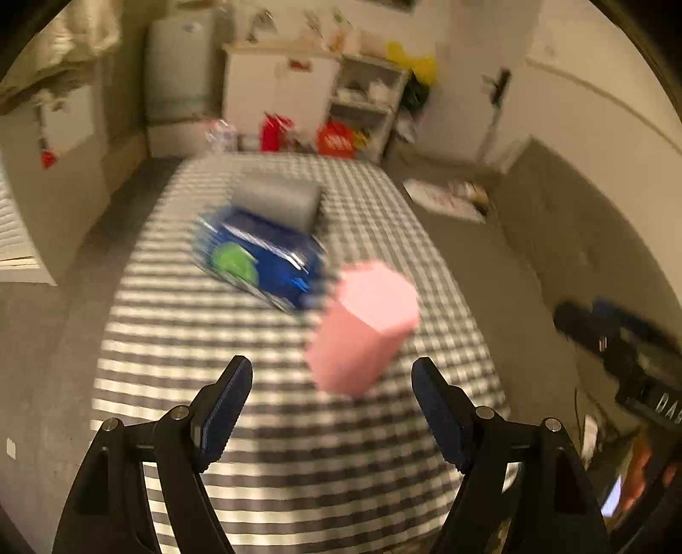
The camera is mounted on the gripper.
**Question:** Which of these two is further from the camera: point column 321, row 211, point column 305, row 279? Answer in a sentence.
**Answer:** That would be point column 321, row 211.

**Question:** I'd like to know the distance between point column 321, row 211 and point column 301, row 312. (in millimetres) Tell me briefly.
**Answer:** Around 172mm, point to point.

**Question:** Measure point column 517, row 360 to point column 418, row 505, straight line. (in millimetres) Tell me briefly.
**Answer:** ~541mm

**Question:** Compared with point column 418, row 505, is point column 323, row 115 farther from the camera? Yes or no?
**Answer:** yes

